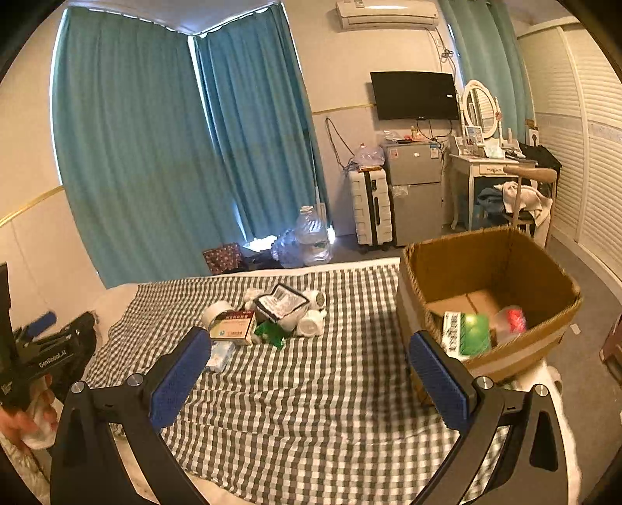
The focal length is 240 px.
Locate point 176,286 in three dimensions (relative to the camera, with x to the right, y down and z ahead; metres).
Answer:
(-0.445, 0.087, 0.704)

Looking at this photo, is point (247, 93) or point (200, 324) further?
point (247, 93)

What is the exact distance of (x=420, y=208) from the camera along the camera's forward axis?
164.3 cm

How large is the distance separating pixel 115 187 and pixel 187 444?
1.305 meters

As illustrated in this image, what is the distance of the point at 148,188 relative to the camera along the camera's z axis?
1204 millimetres

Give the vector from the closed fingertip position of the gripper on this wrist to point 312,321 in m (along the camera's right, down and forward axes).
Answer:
(0.001, 0.080, 0.319)

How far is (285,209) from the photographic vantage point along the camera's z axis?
2.290 meters

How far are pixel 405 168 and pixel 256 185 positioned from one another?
138.6 cm

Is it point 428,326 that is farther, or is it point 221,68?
point 221,68

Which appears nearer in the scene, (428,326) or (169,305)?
(428,326)

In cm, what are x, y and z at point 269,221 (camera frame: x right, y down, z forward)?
(-42.3, -39.1, 238.5)

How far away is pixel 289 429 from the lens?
299 millimetres

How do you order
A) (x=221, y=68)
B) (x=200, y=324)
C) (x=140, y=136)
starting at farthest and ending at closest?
(x=221, y=68) > (x=140, y=136) > (x=200, y=324)

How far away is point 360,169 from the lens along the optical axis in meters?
1.603

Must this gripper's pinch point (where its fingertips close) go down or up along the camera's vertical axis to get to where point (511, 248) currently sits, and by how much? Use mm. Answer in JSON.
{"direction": "up", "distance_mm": 61}

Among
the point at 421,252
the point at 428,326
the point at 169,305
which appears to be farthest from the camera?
the point at 169,305

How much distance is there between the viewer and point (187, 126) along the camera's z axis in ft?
5.163

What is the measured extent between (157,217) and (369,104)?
5.951ft

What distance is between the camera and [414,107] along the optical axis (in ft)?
5.016

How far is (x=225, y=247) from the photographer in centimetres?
198.5

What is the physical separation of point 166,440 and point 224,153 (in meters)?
2.271

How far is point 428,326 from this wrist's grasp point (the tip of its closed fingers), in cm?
18.1

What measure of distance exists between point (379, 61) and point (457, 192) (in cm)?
131.3

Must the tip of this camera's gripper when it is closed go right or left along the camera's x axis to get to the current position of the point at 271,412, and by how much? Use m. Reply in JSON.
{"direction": "left", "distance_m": 0.067}

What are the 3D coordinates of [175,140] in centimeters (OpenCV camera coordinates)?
(-103.2, -91.3, 144.8)

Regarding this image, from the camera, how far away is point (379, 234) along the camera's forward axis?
5.883ft

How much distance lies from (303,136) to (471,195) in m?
1.472
